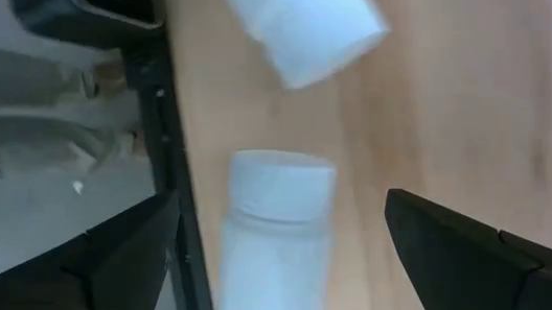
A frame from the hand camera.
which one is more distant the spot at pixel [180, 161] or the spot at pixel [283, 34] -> I'd go with the spot at pixel [180, 161].
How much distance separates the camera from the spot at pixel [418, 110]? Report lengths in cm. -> Around 12.8 centimeters.
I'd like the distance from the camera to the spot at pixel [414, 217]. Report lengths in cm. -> It's roughly 9.3 centimeters from the lens.
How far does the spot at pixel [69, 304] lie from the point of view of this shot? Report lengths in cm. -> Looks like 5.3 centimeters.
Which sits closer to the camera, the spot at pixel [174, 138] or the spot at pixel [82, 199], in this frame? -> The spot at pixel [174, 138] is closer.
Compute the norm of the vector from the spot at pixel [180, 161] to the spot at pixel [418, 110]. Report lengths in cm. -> 10.3 centimeters
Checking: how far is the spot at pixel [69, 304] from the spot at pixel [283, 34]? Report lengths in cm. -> It comes to 8.7 centimeters.
